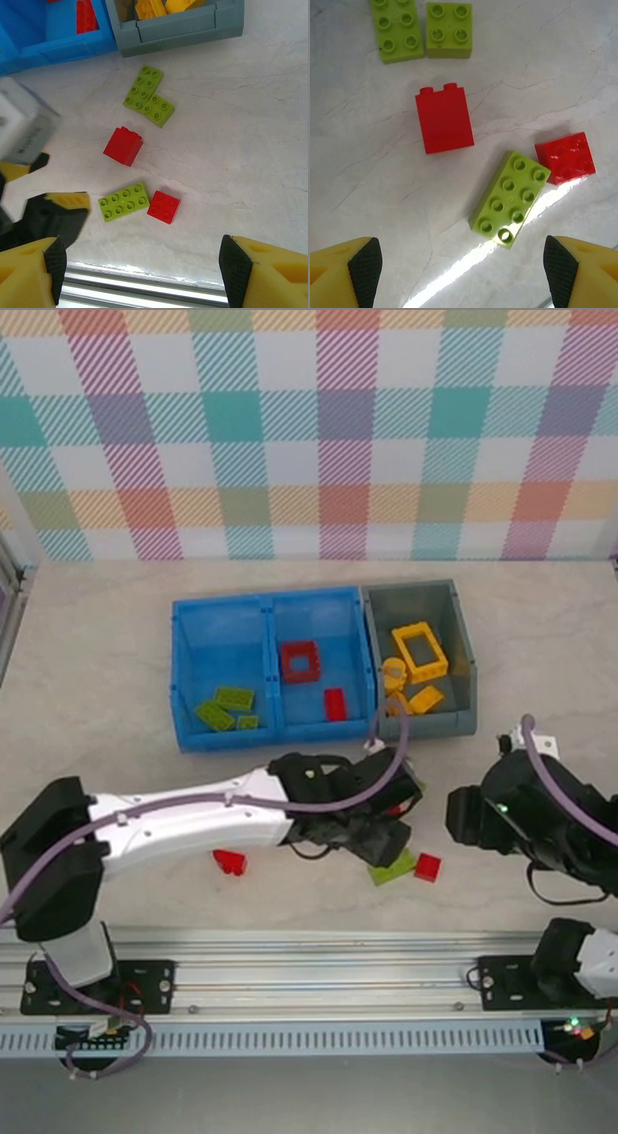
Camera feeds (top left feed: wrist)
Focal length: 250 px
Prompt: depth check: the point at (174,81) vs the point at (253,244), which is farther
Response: The point at (174,81)

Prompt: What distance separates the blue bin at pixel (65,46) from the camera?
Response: About 13.2 in

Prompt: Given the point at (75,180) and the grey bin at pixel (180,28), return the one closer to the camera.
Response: The grey bin at pixel (180,28)

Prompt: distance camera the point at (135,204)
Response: About 12.3 in

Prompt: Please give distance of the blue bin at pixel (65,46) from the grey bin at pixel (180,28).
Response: About 6.1 in

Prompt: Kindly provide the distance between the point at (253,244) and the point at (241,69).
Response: About 11.6 in

